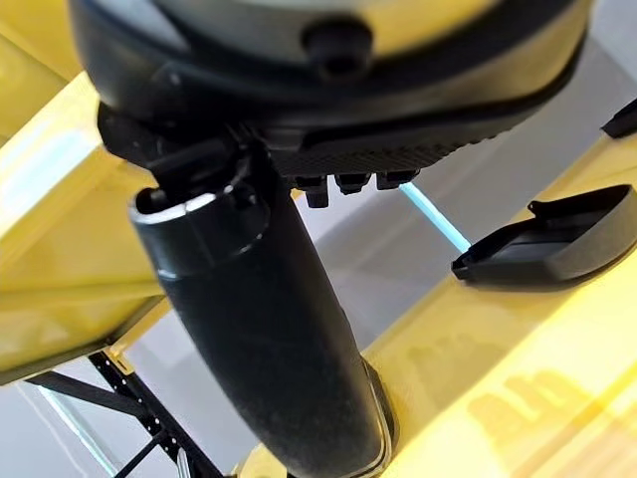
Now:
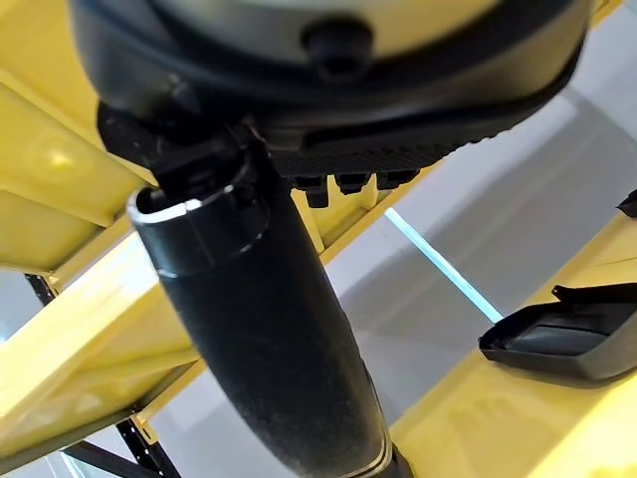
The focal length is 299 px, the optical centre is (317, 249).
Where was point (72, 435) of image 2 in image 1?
[39, 365]
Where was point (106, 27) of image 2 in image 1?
on the gripper
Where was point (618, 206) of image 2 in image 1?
[603, 127]
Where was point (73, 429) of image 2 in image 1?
[40, 359]
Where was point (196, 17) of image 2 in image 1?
on the gripper
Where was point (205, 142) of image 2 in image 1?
on the gripper
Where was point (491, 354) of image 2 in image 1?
[462, 272]
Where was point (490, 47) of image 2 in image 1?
on the gripper
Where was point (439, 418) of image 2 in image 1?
[409, 338]
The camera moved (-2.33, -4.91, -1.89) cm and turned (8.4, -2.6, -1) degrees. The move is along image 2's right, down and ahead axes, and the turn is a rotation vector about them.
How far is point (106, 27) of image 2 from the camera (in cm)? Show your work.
In image 1: it moves with the camera, so can't triangulate
Depth ~ 4.4 cm
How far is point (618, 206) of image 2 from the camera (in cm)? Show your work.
In image 1: (603, 127)
Lens distortion: small
Corrected for the turn = (603, 127) rotated by (-8.4, 2.6, 1) degrees = (617, 176)
Parallax in y = 176 - 206 = -30 px
Pixels from centre = 176 - 249 = -73 px
Depth = (focal length * move down - pixels from centre * move ahead) / parallax = (299 * (-4.91) - (-73) * (-1.89)) / (-30) = (-1468.09 - 137.97) / (-30) = -1606.06 / (-30) = 53.5 cm
